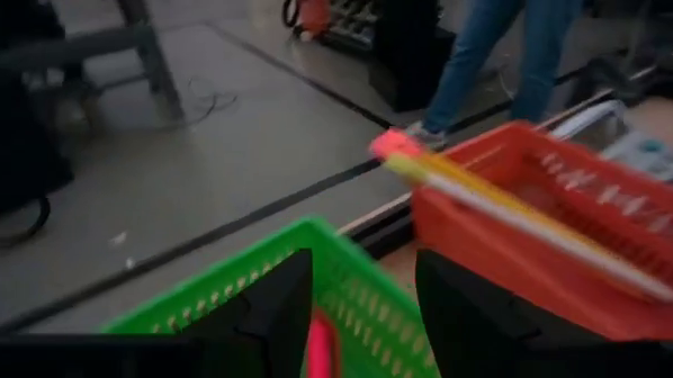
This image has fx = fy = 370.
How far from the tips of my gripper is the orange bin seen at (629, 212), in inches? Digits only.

7.6

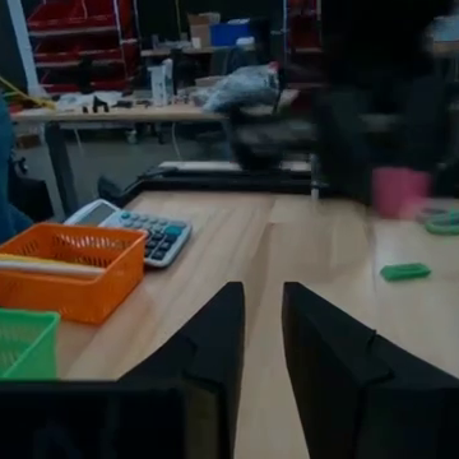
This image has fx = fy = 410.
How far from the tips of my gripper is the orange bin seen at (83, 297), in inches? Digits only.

12.4

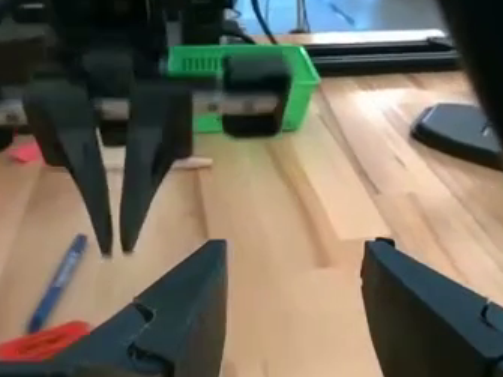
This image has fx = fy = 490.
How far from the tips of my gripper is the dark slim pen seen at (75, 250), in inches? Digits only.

10.6

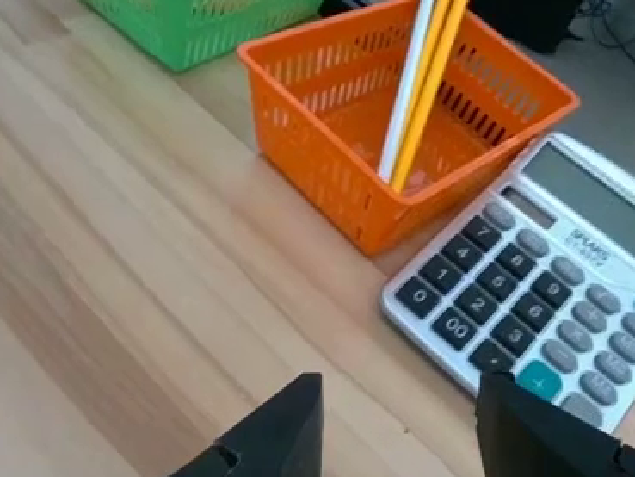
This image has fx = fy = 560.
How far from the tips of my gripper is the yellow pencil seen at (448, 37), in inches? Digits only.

10.4

